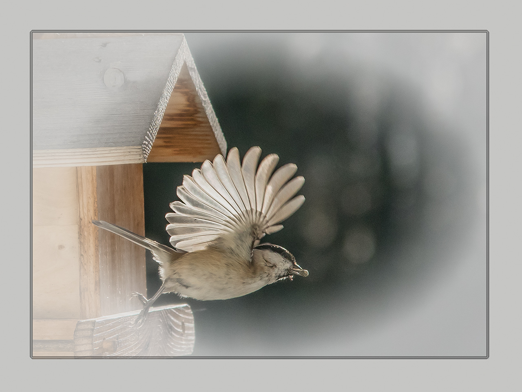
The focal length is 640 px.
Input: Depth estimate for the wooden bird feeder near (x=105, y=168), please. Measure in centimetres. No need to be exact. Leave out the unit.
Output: 36
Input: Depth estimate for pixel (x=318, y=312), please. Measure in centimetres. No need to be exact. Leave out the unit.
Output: 37
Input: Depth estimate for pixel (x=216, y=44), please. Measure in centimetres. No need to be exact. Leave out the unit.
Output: 37
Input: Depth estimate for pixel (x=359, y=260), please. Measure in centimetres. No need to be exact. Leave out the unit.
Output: 37
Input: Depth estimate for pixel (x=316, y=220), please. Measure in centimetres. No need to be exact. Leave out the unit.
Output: 37
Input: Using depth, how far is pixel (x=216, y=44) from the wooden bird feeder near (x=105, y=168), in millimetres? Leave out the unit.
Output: 94
